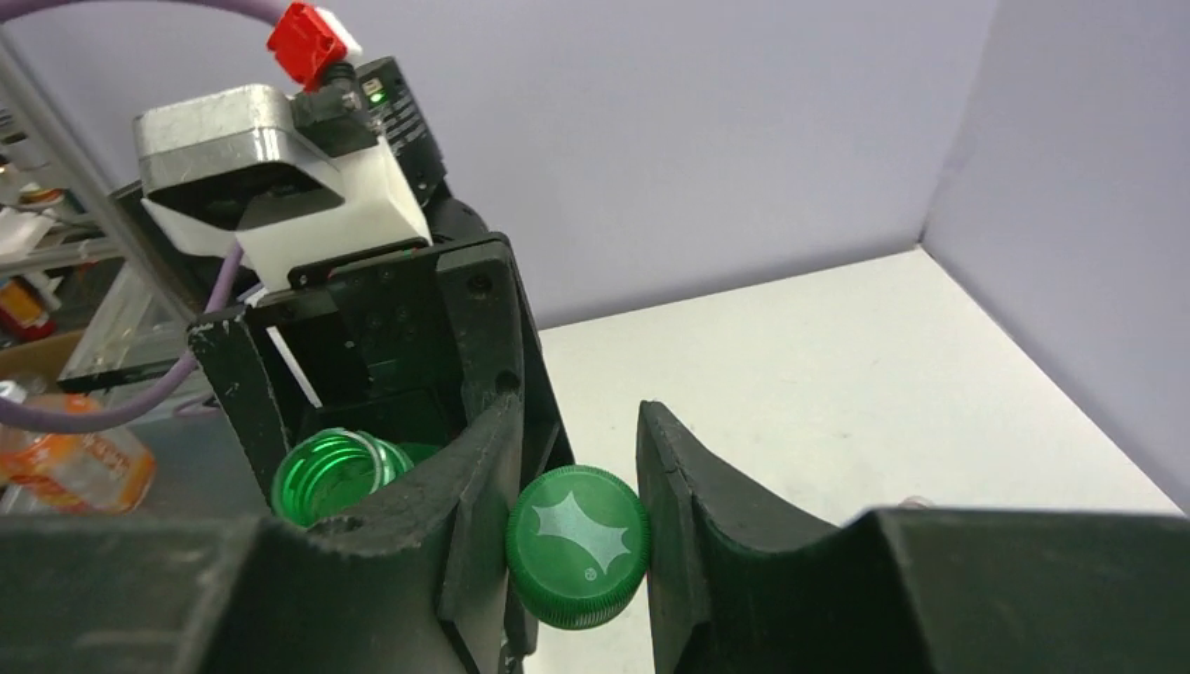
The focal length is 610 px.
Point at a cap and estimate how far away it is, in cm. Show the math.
Position in the image: (576, 544)
Edges: (578, 466), (578, 628)
Apparent size = 628 - 466 = 162 px
Physical size ≈ 2.9 cm
Depth = focal length · physical size / apparent size = 610 · 2.9 / 162 = 10.9 cm
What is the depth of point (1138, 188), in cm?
60.8
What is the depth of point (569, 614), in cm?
10.8
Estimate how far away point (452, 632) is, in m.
0.078
